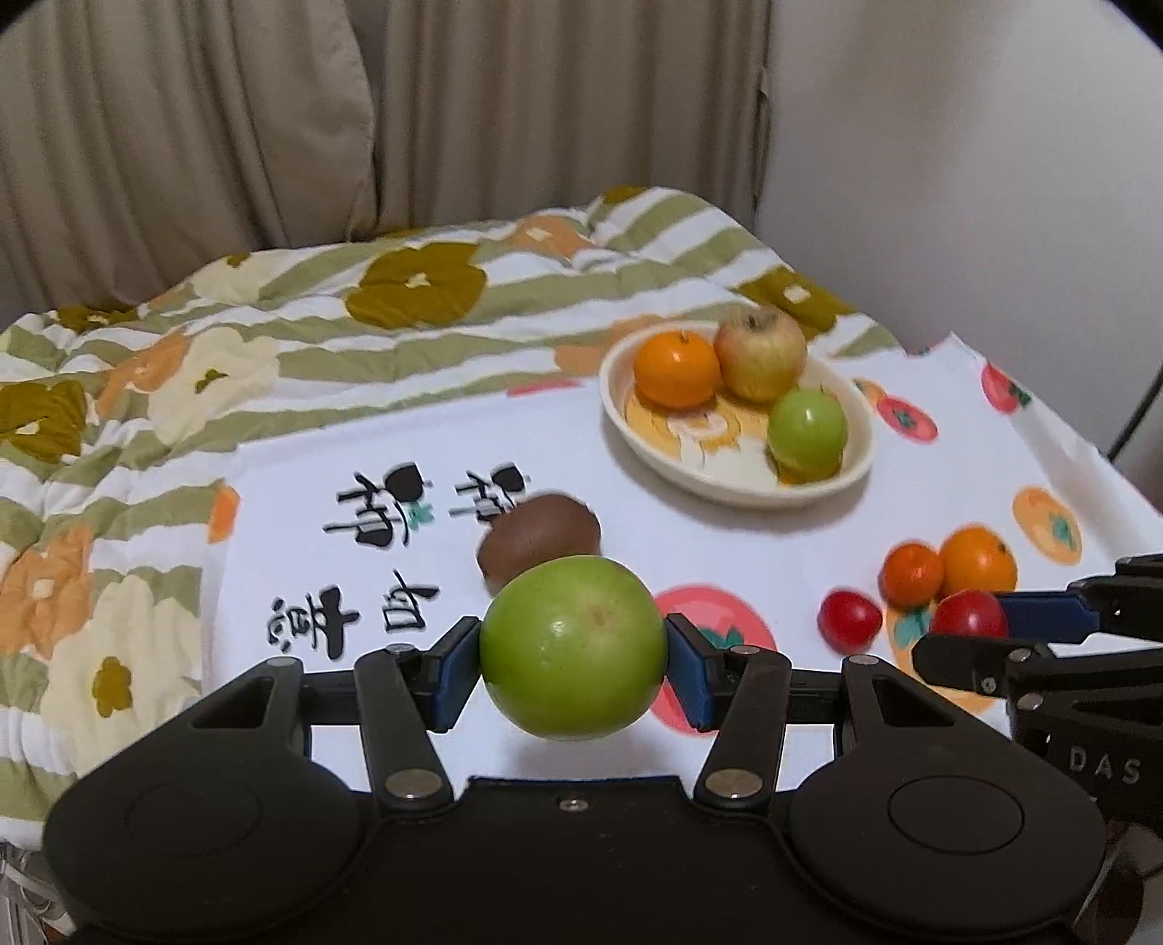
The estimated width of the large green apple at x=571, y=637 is 5 centimeters.
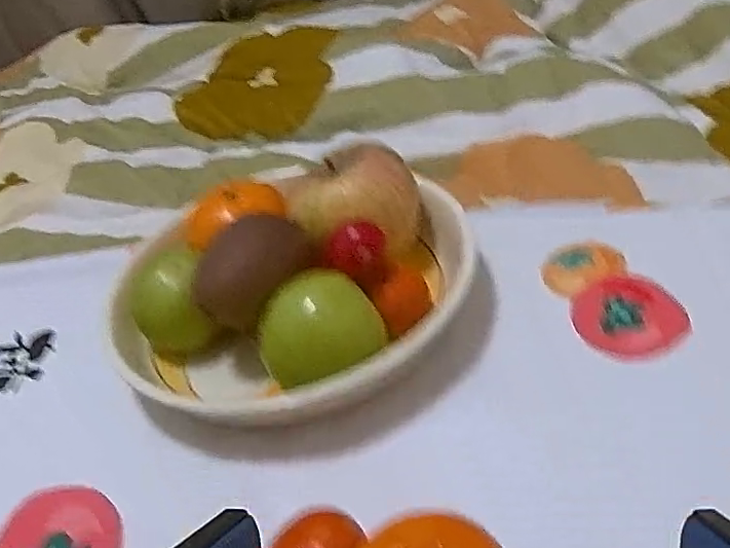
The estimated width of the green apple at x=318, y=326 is 5 centimeters.
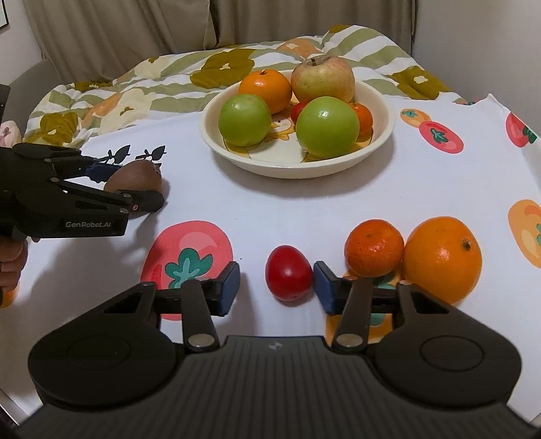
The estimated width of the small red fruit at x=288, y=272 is 3 centimeters.
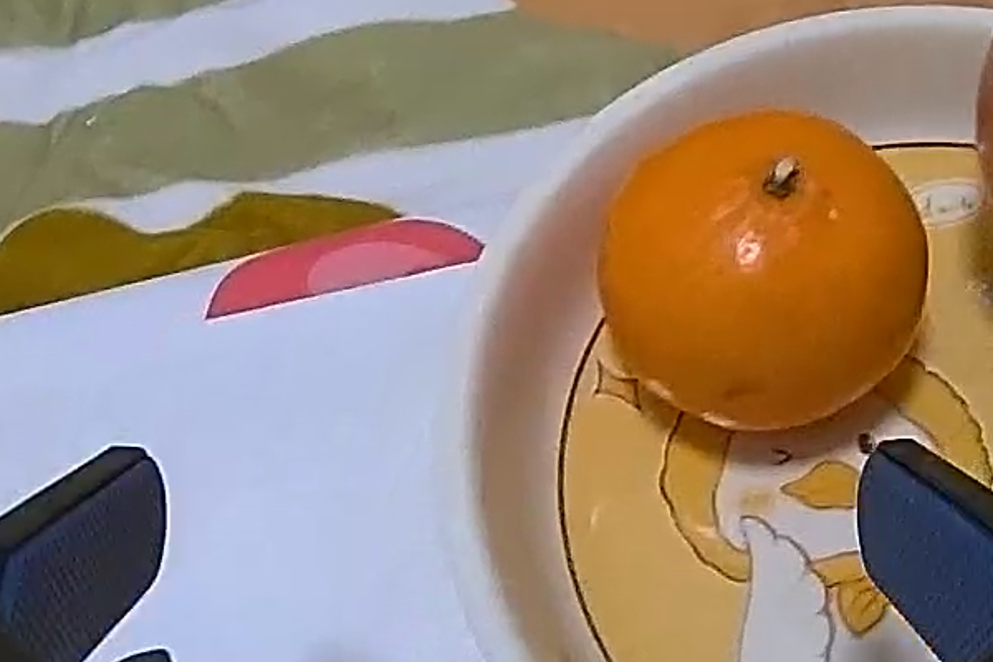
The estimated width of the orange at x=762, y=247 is 6 centimeters.
